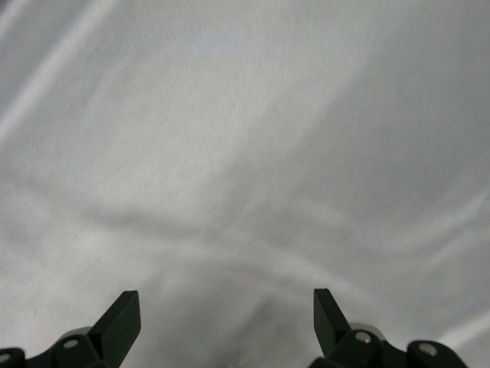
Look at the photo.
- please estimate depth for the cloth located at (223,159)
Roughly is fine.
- 21 cm
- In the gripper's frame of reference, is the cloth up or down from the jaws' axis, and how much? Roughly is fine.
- up 7 cm
